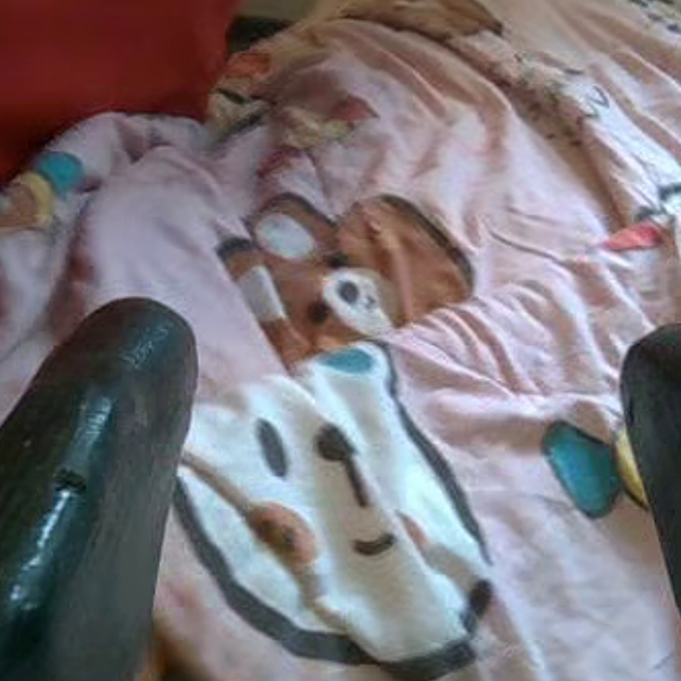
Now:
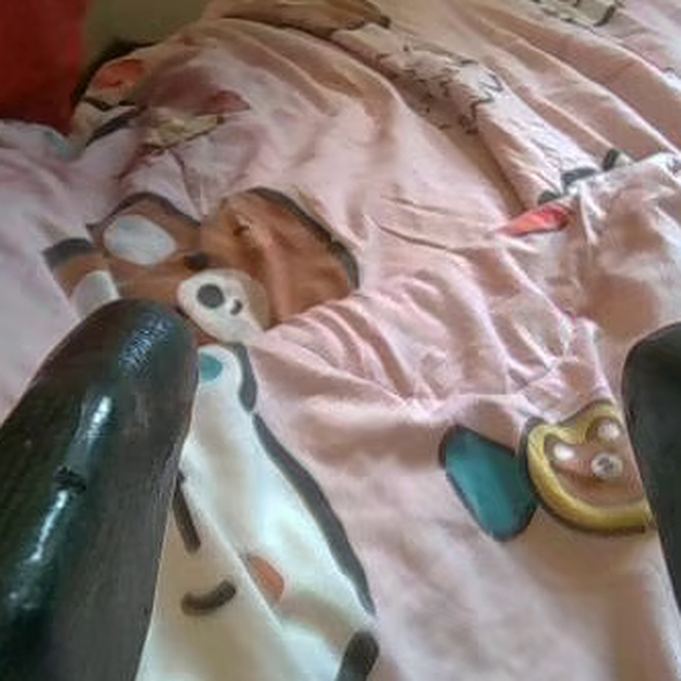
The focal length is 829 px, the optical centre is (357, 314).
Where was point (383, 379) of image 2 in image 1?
[497, 376]
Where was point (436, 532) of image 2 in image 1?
[538, 507]
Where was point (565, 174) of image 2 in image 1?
[662, 190]
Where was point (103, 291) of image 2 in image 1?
[262, 285]
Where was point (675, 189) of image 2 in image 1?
out of view
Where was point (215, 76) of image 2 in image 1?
[343, 81]
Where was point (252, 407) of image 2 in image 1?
[395, 396]
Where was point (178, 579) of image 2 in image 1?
[351, 529]
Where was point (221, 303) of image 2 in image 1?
[357, 299]
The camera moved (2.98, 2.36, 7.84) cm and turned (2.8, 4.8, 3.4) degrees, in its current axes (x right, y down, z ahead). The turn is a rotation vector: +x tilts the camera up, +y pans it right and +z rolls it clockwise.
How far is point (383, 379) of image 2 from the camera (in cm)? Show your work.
In image 1: (497, 376)
Lens distortion: small
With the camera's turn undone = (497, 376) rotated by (-2.8, -4.8, -3.4) degrees = (431, 410)
Shift in x = 431 - 383 = 48 px
Pixels from centre = 431 - 357 = 74 px
Depth = (focal length · move right - pixels from centre · move ahead) / shift = (829 · 2.98 - 74 · 7.84) / 48 = (2470.42 - 580.16) / 48 = 1890.26 / 48 = 39.4 cm
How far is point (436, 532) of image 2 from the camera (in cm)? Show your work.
In image 1: (538, 507)
Lens distortion: small
With the camera's turn undone = (538, 507) rotated by (-2.8, -4.8, -3.4) degrees = (480, 538)
Shift in x = 480 - 436 = 44 px
Pixels from centre = 480 - 357 = 123 px
Depth = (focal length · move right - pixels from centre · move ahead) / shift = (829 · 2.98 - 123 · 7.84) / 44 = (2470.42 - 964.32) / 44 = 1506.1 / 44 = 34.2 cm
